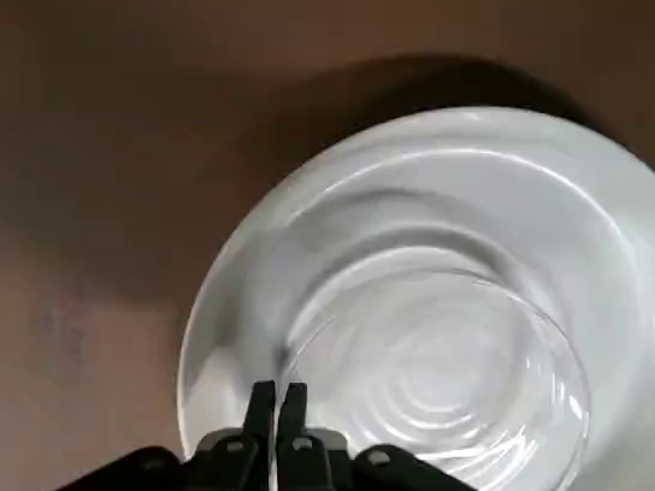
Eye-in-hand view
Using depth, how far is the surface at (506, 191) from the surface at (594, 25)? [cm] Round it. Write numbers in words.

Six centimetres.

What distance separates the surface at (284, 173) from the camera? [cm] Round it. Write numbers in words.

Fifteen centimetres.

how far is it the surface at (284, 173) to the surface at (223, 301)
[cm] Round it. Write numbers in words.

Five centimetres.

What is the depth separation between the surface at (223, 301) and the surface at (548, 326), the farther of the two? [cm] Round it. Write numbers in words.

Three centimetres.

For the log: distance between the surface at (548, 326) and the surface at (586, 404)? [cm] Round it. Write numbers in words.

Four centimetres.

